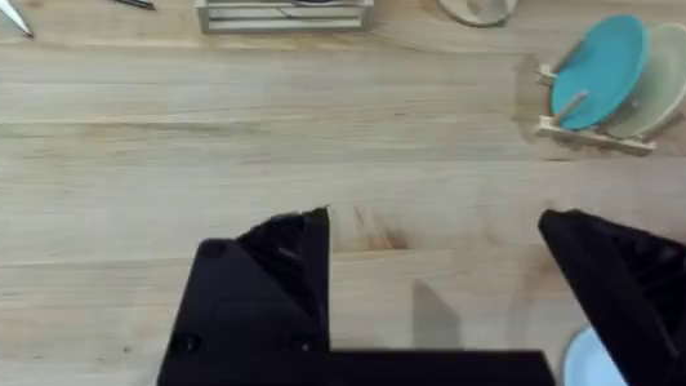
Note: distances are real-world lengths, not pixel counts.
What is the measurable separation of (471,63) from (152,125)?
1.159 feet

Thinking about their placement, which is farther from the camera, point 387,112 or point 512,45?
point 512,45

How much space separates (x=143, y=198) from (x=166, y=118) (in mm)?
87

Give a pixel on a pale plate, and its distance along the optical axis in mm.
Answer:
(660, 75), 446 mm

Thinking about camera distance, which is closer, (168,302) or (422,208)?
(168,302)

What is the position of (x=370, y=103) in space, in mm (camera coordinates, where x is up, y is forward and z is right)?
(95, 501, 29)

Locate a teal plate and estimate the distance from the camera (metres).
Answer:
[597, 71], 0.469 metres

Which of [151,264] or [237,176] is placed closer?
[151,264]

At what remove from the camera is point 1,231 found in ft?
1.327

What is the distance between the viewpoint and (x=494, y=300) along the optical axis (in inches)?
17.45

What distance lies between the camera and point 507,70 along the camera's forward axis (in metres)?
0.542

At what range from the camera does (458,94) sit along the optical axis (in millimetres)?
520

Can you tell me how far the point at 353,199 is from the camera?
460mm

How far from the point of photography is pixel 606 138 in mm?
505

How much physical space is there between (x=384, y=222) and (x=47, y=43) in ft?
1.298

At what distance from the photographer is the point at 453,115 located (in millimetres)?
510

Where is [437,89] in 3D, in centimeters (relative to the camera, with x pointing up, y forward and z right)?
(11.4, 51.9, 10.4)

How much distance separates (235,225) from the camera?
435mm

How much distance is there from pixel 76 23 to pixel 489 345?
1.731 ft
